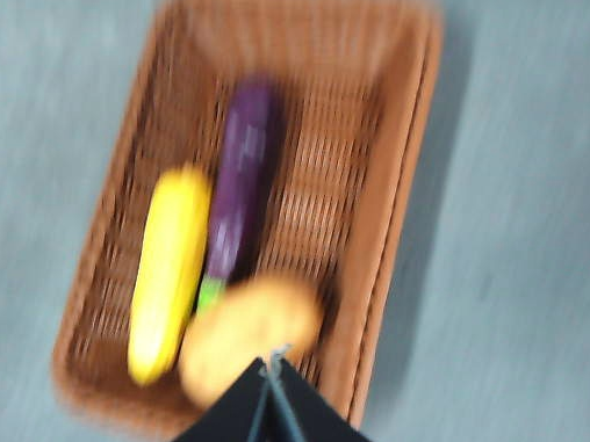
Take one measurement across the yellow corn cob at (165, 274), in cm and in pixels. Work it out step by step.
True size ≈ 3.9 cm
Opposite edges: (138, 270), (198, 281)
Apparent size = √((198 - 138)² + (281 - 270)²) = 61 px
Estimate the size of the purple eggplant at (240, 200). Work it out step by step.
True size ≈ 14.0 cm
Opposite edges: (226, 284), (261, 78)
Apparent size = √((261 - 226)² + (284 - 78)²) = 209 px
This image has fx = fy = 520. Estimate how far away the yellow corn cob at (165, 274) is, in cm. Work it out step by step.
Depth = focal length · true size / apparent size = 520 · 3.9 / 61 = 33.2 cm
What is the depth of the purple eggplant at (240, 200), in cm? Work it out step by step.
Depth = focal length · true size / apparent size = 520 · 14.0 / 209 = 34.8 cm
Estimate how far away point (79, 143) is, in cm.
43.0
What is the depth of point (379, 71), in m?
0.366
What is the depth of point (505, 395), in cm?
32.8
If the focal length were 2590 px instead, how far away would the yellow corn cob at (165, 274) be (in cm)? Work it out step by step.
Depth = focal length · true size / apparent size = 2590 · 3.9 / 61 = 165.6 cm
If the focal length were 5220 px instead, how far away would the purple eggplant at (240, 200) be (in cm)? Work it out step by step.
Depth = focal length · true size / apparent size = 5220 · 14.0 / 209 = 349.7 cm
